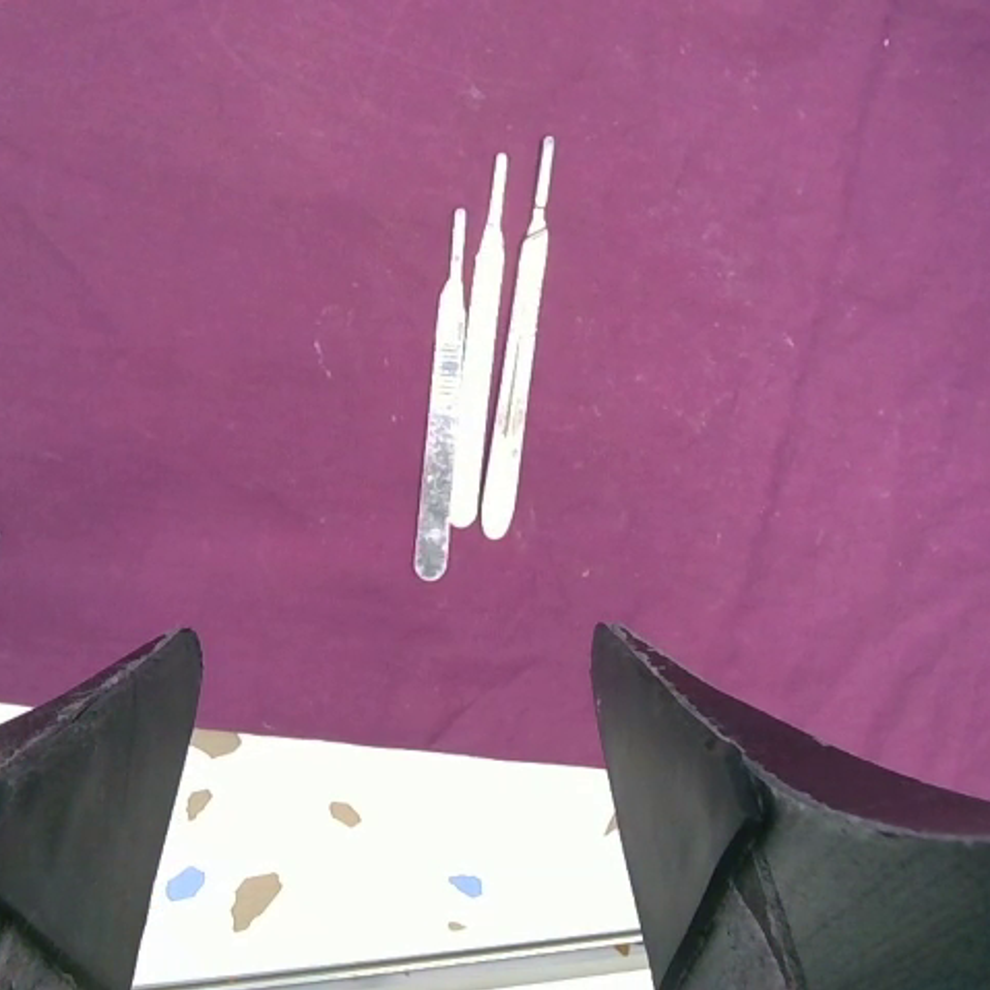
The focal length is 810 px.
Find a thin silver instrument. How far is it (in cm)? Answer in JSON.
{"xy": [439, 449], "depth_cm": 27.6}
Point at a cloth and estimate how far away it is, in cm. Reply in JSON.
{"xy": [168, 218], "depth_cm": 24.9}
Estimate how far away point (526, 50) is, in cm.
26.1
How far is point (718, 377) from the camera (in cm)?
29.1
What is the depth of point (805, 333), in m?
0.294
